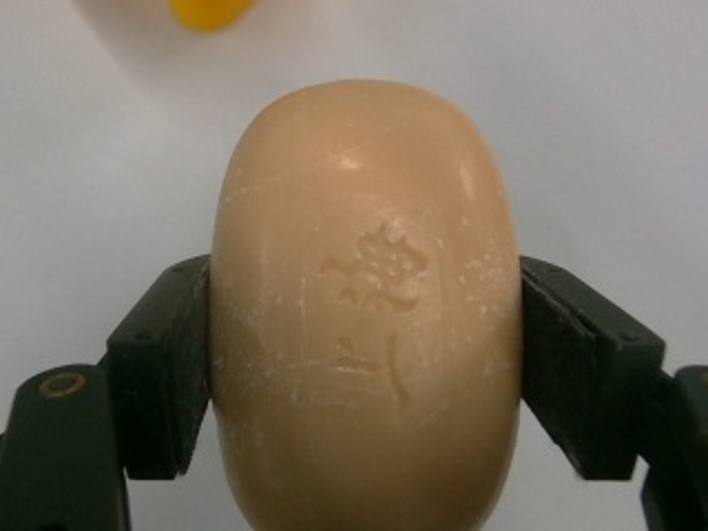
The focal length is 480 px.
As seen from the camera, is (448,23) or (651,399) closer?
(651,399)

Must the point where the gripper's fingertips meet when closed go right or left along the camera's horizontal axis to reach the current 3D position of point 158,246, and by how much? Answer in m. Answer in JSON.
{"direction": "left", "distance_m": 0.068}

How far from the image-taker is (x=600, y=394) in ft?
0.235

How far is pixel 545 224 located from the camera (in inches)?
6.94

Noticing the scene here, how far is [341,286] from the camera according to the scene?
3.00 inches

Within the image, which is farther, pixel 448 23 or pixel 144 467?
pixel 448 23

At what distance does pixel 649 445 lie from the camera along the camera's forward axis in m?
0.071

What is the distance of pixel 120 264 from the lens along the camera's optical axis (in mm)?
159

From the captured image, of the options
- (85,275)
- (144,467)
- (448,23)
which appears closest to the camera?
(144,467)

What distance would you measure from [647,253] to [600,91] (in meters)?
0.063

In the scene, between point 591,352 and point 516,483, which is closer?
point 591,352

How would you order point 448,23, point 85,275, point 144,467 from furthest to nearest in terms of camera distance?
point 448,23
point 85,275
point 144,467

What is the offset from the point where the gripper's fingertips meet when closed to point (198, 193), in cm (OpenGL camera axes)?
(-5.6, 3.2, -5.2)

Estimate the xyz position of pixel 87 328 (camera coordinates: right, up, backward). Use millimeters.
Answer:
(-89, -21, -154)

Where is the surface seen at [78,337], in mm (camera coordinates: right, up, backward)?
(-92, -24, -153)

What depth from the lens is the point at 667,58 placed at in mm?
192

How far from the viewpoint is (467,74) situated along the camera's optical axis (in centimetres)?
18.2

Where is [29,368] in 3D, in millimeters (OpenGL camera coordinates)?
(-107, -34, -151)

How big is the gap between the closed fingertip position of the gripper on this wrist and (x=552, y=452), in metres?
0.099

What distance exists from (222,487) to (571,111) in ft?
0.595

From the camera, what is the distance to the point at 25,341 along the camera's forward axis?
0.152m

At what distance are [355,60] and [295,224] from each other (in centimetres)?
12.3

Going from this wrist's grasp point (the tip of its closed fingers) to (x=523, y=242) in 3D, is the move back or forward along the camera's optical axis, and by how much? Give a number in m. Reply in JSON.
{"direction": "forward", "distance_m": 0.061}

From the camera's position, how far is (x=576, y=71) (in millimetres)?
187

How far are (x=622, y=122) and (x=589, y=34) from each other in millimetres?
37

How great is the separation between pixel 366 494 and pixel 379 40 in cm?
16.0

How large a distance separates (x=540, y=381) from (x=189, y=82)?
15.3cm
